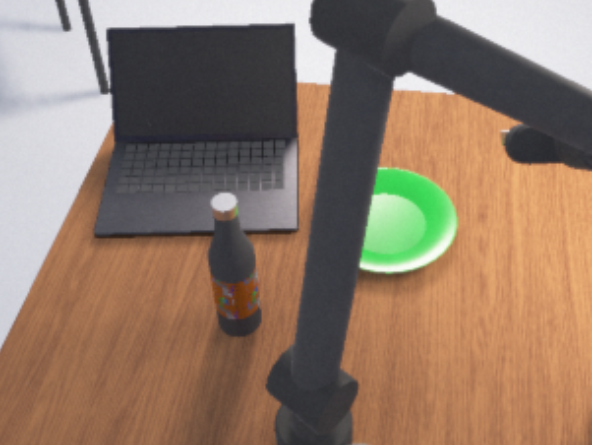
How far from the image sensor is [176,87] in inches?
54.30

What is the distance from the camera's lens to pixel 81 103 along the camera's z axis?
248.1 centimetres

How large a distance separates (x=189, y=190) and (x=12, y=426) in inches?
16.96

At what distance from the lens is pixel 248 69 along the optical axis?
1.368 metres

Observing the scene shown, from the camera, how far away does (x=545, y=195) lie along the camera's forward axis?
130.5 centimetres

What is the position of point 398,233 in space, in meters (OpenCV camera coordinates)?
(0.152, 0.015, 1.260)

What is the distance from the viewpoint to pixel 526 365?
3.627ft

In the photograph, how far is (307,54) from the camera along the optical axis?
8.548 feet

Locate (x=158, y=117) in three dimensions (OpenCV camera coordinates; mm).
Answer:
(-229, -176, 1394)

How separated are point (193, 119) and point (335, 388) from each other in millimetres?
620

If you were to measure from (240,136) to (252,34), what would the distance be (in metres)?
0.171

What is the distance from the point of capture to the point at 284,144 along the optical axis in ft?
4.550

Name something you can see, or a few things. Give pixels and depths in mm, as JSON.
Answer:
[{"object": "laptop", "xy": [201, 130], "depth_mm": 1399}, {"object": "plate", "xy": [406, 223], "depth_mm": 1272}]

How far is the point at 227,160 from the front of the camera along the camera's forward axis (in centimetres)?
136.8
